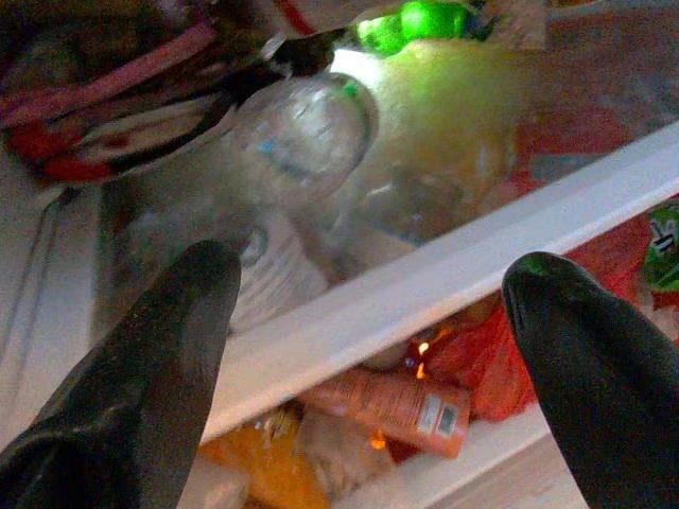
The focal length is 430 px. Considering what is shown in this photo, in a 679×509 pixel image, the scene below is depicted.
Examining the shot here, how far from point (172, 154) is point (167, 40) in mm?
85

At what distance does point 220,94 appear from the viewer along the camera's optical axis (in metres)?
0.332

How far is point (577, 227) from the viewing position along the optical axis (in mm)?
185

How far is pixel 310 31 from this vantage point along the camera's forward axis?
0.945 feet

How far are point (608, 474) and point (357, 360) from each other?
10.3cm

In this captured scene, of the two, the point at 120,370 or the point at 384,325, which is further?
the point at 384,325

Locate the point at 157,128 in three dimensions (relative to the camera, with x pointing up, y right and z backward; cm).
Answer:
(9.4, -14.0, -32.5)

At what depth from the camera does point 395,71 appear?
0.407 meters

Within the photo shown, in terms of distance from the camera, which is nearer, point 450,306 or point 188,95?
point 450,306

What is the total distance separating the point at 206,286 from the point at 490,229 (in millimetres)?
141

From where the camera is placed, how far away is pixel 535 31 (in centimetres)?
35.1

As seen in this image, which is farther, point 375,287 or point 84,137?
point 84,137

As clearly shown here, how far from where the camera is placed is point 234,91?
0.335 meters

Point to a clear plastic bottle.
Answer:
(302,132)

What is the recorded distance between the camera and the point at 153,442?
6.1 centimetres

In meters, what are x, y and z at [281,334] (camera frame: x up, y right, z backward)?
(-0.032, -0.024, -0.168)

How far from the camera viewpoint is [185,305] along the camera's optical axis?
0.074 metres

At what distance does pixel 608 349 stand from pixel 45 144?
0.361m
